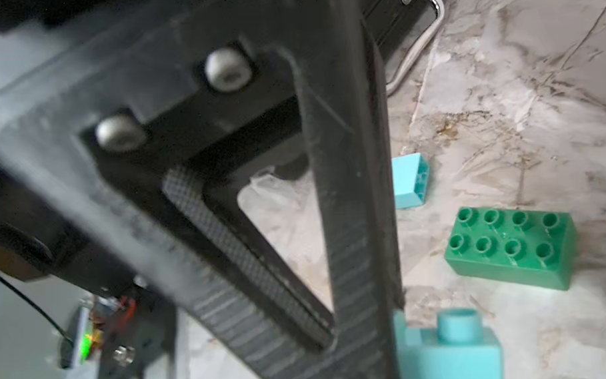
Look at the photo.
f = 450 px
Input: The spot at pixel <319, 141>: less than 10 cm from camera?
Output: yes
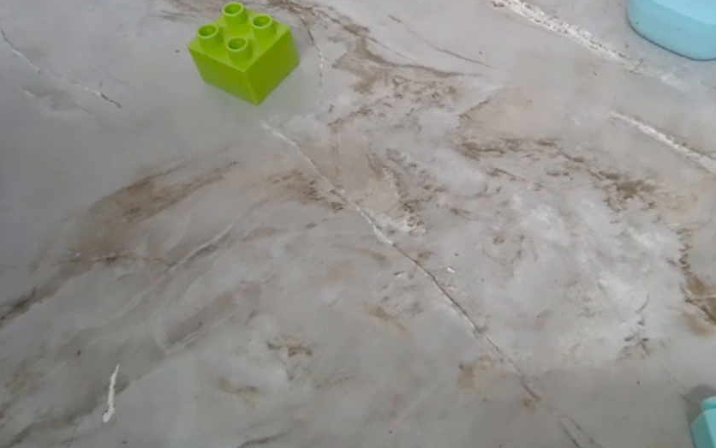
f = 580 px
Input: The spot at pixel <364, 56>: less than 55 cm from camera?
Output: yes
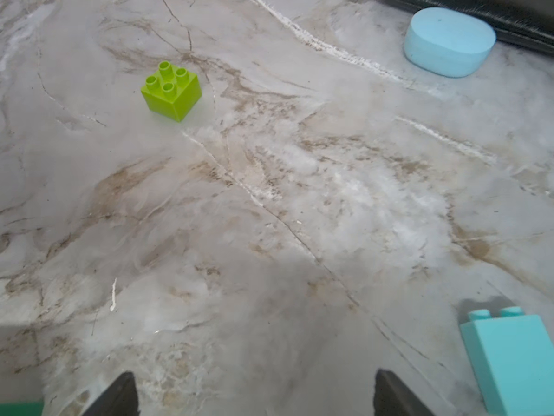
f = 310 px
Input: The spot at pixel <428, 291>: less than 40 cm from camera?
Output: yes
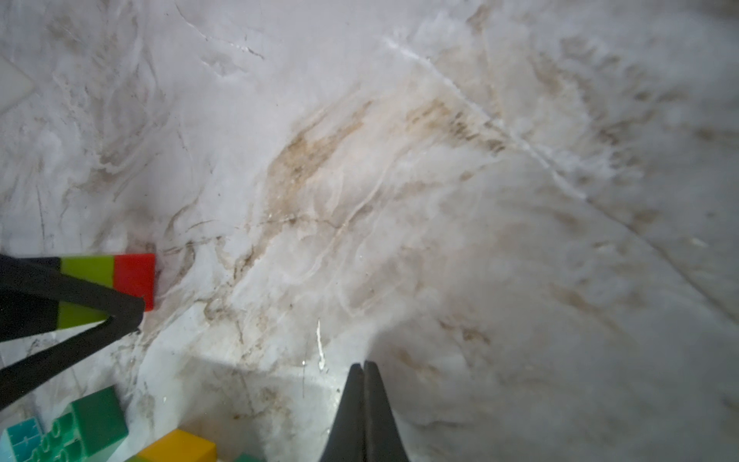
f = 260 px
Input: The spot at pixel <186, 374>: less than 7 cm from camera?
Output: no
